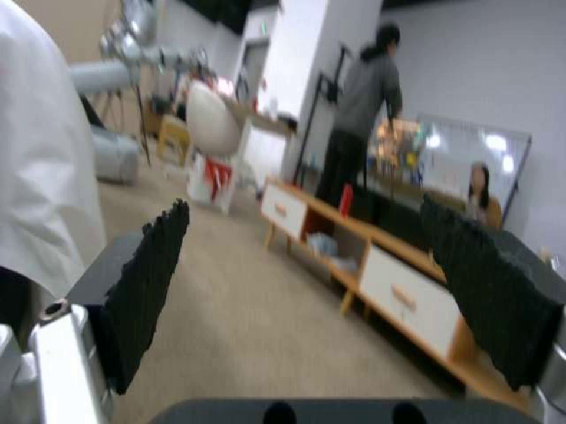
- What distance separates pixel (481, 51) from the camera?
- Approx. 398.4 centimeters.
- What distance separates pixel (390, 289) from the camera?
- Approx. 129.6 centimeters.
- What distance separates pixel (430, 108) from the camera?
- Approx. 442.6 centimeters.
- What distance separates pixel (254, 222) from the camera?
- Approx. 267.6 centimeters.
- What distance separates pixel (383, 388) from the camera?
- Approx. 107.3 centimeters.
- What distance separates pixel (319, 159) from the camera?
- Approx. 417.9 centimeters.
